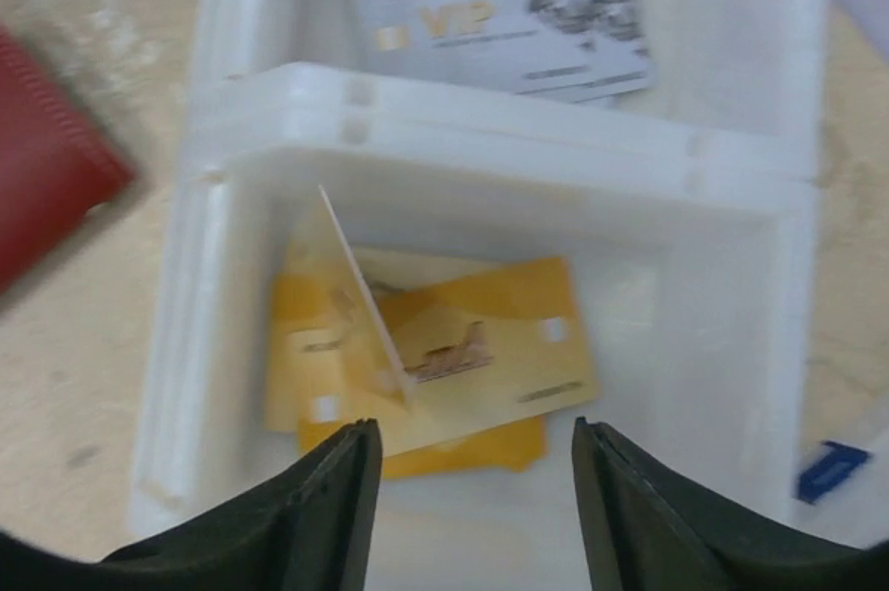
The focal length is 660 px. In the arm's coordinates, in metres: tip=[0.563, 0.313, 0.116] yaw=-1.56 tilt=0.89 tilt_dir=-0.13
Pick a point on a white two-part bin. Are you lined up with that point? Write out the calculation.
White two-part bin: at (656, 190)
Going straight down, the gripper lands at: (440, 380)
Offset right in the image ≈ 0.049 m
Offset up in the image ≈ 0.053 m
Image right, in the arm's axes = (cos(yaw), sin(yaw)) = (cos(-1.56), sin(-1.56)) = (0.011, -1.000)
Image up, in the arm's axes = (-sin(yaw), cos(yaw)) = (1.000, 0.011)
Move = offset right × image right + offset up × image up = 0.049 × (0.011, -1.000) + 0.053 × (1.000, 0.011) = (0.054, -0.048) m
New position = tip + move = (0.563, 0.313) + (0.054, -0.048) = (0.617, 0.265) m
Distance to move = √(0.054² + (-0.048)²) = 0.072 m
Lined up (within 0.02 m)? 0.072 ≥ 0.02, so no
